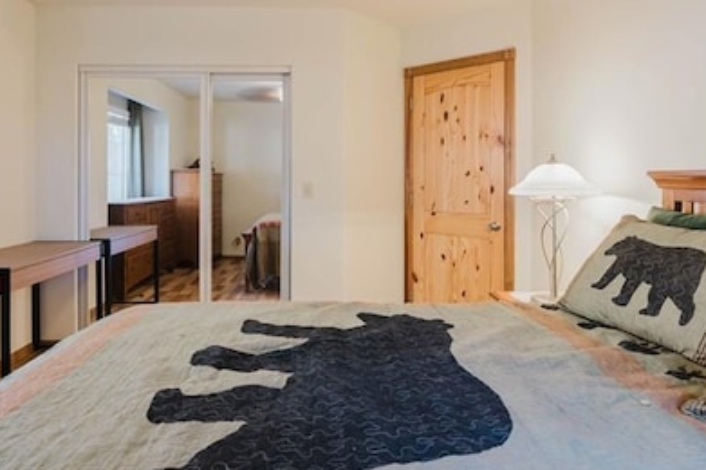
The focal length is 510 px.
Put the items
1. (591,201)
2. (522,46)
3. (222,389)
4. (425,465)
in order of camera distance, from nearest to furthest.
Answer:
1. (425,465)
2. (222,389)
3. (591,201)
4. (522,46)

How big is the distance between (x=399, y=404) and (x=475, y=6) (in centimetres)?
308

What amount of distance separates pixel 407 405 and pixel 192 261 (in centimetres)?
318

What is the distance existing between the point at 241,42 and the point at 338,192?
127 centimetres

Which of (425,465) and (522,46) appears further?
(522,46)

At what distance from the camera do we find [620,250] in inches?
68.0

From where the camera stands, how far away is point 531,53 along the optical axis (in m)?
3.32

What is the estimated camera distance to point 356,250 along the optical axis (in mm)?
3795

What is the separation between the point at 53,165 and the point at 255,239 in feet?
5.09

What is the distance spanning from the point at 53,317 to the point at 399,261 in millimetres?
2531

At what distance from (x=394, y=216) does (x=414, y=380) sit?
2.80 m

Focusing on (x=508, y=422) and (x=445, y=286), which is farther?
(x=445, y=286)

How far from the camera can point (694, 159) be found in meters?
1.96

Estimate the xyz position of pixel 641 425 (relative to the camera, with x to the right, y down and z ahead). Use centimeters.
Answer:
(53, 34, 101)

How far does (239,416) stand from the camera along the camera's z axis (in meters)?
1.02

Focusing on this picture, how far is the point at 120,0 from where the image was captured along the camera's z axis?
127 inches

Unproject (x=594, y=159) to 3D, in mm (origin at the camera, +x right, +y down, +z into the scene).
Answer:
(1215, -392, 2631)

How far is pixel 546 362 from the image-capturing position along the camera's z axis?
4.36ft

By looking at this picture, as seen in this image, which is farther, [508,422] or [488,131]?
[488,131]

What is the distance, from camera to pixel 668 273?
1.50m

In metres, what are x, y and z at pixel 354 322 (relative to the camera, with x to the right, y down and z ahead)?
(0.00, 0.28, 1.70)

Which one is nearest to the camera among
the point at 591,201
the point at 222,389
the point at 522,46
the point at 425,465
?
the point at 425,465

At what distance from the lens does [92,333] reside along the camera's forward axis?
5.12ft
